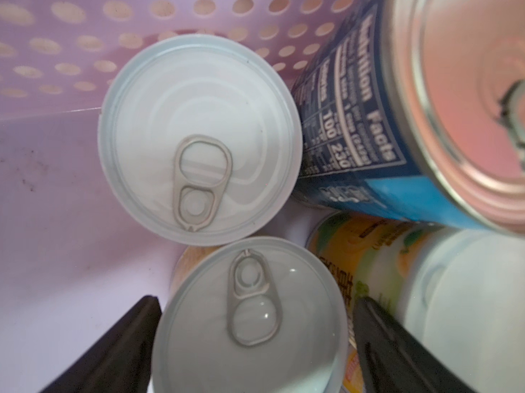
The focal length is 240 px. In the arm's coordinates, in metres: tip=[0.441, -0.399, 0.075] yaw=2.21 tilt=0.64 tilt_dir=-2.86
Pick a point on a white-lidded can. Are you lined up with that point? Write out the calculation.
White-lidded can: pixel (247, 317)
Going straight down, the gripper lands at: (256, 310)
Offset right in the image ~ -0.005 m
Offset up in the image ~ 0.000 m
Image right, in the arm's axes = (cos(yaw), sin(yaw)) = (cos(2.21), sin(2.21)) = (-0.597, 0.803)
Image up, in the arm's axes = (-sin(yaw), cos(yaw)) = (-0.803, -0.597)
Move = offset right * image right + offset up * image up = -0.005 * (-0.597, 0.803) + 0.000 * (-0.803, -0.597) = (0.003, -0.004) m
Target = tip + move = (0.441, -0.399) + (0.003, -0.004) = (0.444, -0.403) m
Distance to move = sqrt(0.003**2 + (-0.004)**2) = 0.005 m
Lined up (within 0.02 m)? 0.005 < 0.02, so yes
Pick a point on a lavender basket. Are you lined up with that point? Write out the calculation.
Lavender basket: pixel (23, 57)
Going straight down, the gripper lands at: (256, 310)
Offset right in the image ~ -0.090 m
Offset up in the image ~ 0.092 m
Image right, in the arm's axes = (cos(yaw), sin(yaw)) = (cos(2.21), sin(2.21)) = (-0.597, 0.803)
Image up, in the arm's axes = (-sin(yaw), cos(yaw)) = (-0.803, -0.597)
Move = offset right * image right + offset up * image up = -0.090 * (-0.597, 0.803) + 0.092 * (-0.803, -0.597) = (-0.020, -0.127) m
Target = tip + move = (0.441, -0.399) + (-0.020, -0.127) = (0.421, -0.526) m
Distance to move = sqrt((-0.020)**2 + (-0.127)**2) = 0.129 m
Lined up (within 0.02 m)? 0.129 >= 0.02, so no
